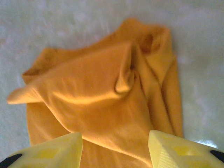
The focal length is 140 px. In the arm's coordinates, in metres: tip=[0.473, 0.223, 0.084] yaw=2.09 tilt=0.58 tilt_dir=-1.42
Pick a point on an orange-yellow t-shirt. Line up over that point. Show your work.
Orange-yellow t-shirt: at (104, 94)
Spot straight below the gripper: (133, 119)
Error right in the image ≈ -0.025 m
Error up in the image ≈ 0.021 m
Image right, in the arm's axes = (cos(yaw), sin(yaw)) = (cos(2.09), sin(2.09)) = (-0.496, 0.868)
Image up, in the arm's axes = (-sin(yaw), cos(yaw)) = (-0.868, -0.496)
Move = error right × image right + error up × image up = -0.025 × (-0.496, 0.868) + 0.021 × (-0.868, -0.496) = (-0.006, -0.032) m
Target = tip + move = (0.473, 0.223) + (-0.006, -0.032) = (0.467, 0.191) m
Distance to move = √((-0.006)² + (-0.032)²) = 0.033 m
Already lined up (within 0.02 m)? 0.033 ≥ 0.02, so no
